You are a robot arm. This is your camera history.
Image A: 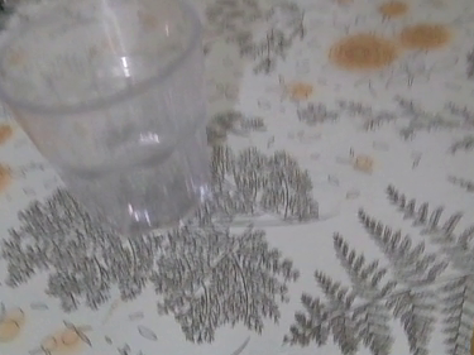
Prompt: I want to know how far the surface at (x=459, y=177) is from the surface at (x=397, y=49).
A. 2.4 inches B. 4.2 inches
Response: B.

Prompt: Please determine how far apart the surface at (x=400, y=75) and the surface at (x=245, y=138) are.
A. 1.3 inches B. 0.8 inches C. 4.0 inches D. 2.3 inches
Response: C.

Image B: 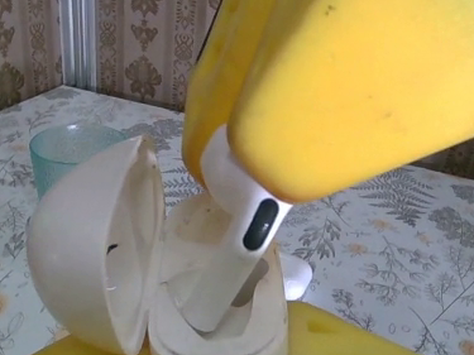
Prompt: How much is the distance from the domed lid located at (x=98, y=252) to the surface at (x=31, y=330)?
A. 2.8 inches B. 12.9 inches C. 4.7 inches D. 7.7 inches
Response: B.

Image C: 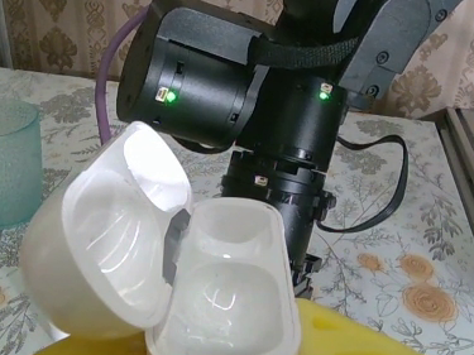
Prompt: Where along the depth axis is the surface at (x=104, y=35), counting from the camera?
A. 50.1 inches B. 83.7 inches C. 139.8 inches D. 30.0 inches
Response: D.

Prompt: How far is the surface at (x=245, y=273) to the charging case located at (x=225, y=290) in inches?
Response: 0.2 inches.

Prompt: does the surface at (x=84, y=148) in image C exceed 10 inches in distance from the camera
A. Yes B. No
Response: A.

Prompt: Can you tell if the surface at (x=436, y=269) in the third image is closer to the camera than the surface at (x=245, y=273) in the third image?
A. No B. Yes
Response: A.

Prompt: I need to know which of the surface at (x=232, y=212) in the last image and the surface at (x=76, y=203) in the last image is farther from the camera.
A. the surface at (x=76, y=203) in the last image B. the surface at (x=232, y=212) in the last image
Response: B.

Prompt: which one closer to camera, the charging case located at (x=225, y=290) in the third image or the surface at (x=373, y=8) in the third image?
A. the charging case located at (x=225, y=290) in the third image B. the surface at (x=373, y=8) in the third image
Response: A.

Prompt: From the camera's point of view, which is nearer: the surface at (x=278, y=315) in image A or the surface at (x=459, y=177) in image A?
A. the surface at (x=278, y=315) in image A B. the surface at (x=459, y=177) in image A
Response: A.

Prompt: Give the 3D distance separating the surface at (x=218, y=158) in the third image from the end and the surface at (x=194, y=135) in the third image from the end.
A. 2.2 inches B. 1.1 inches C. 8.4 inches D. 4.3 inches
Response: A.

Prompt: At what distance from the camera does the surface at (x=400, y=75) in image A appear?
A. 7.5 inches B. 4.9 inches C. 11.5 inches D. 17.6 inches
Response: C.

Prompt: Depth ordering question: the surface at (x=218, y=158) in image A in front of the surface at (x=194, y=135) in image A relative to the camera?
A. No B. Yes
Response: A.

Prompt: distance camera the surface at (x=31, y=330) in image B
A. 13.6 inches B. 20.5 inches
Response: A.

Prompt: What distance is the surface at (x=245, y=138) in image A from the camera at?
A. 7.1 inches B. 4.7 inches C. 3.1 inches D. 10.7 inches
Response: D.

